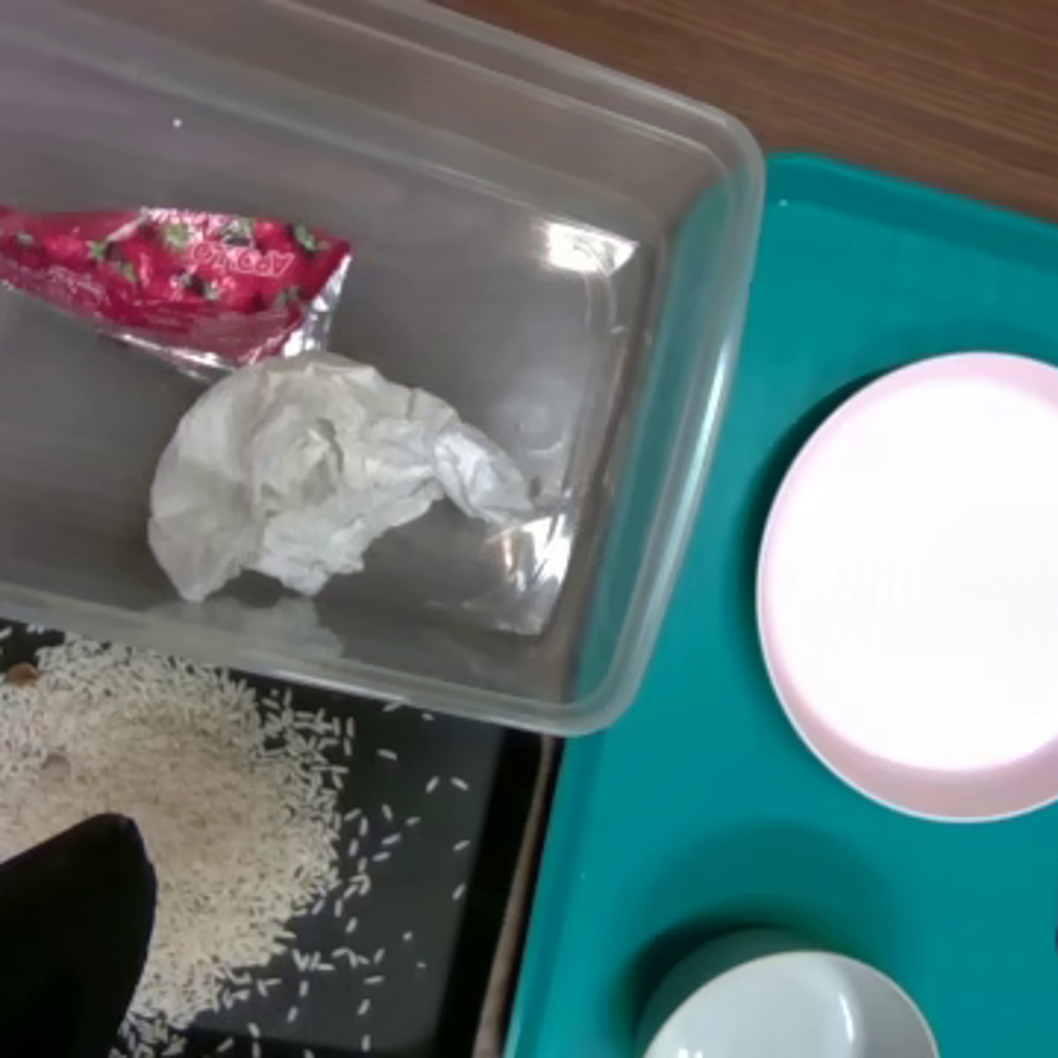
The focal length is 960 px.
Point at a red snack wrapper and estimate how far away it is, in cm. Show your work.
Pixel: (207, 283)
Endpoints: (116, 334), (131, 208)
Apparent size = √((131 - 116)² + (334 - 208)²) = 127 px
True size ≈ 4.2 cm
Depth = focal length × true size / apparent size = 960 × 4.2 / 127 = 31.7 cm
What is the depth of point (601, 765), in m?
0.38
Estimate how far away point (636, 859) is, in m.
0.38
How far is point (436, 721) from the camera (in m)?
0.36
